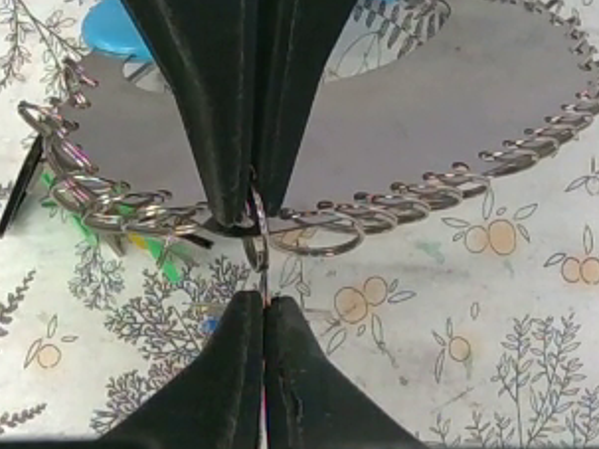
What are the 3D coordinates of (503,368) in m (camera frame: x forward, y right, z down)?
(0.275, 0.071, 0.051)

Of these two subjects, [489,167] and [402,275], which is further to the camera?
[402,275]

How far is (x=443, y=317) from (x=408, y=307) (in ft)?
0.044

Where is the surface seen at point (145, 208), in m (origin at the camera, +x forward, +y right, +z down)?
(0.167, -0.033, -0.003)

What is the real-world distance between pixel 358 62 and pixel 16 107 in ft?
0.386

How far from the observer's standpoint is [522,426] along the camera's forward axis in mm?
275

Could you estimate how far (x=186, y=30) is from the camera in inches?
4.38

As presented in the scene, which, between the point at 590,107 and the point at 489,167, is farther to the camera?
the point at 590,107

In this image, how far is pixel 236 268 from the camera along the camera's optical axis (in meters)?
0.260

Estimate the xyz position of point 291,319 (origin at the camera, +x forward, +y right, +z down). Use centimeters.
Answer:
(12.8, -0.1, 1.6)

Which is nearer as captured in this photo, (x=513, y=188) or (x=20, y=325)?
(x=20, y=325)

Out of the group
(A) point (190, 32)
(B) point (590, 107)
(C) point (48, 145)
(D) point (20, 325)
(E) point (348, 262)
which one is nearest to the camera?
(A) point (190, 32)

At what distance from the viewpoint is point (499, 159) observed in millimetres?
196

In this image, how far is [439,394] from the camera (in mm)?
270

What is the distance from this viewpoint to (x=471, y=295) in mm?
275

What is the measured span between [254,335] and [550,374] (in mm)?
188

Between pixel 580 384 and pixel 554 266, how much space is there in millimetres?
43

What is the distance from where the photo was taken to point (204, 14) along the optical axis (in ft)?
0.360

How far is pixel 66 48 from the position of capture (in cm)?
25.5

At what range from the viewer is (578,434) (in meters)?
0.278

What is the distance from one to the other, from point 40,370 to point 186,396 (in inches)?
6.61

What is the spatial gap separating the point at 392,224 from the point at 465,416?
118mm

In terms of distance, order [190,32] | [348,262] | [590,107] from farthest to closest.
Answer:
[348,262] > [590,107] > [190,32]
